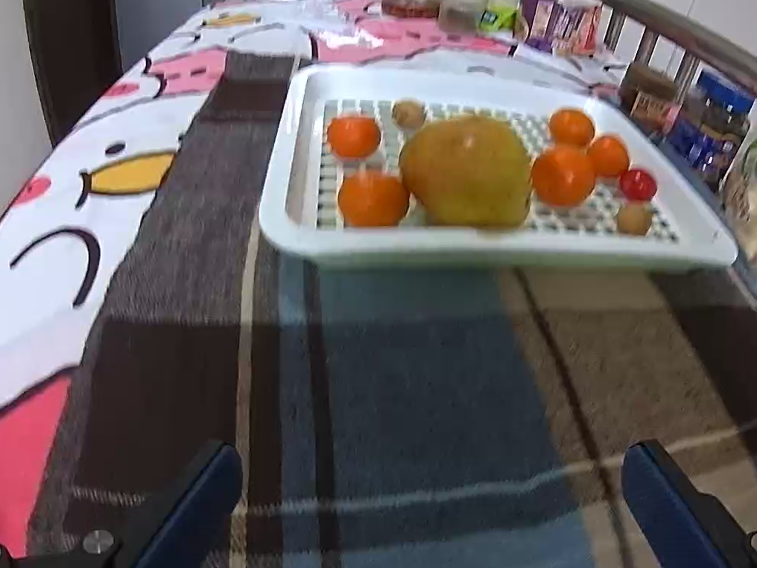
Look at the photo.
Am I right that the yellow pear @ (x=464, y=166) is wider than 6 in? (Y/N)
N
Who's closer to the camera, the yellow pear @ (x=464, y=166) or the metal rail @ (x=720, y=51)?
the yellow pear
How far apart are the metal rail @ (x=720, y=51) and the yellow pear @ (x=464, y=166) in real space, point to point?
It comes to 25 in.
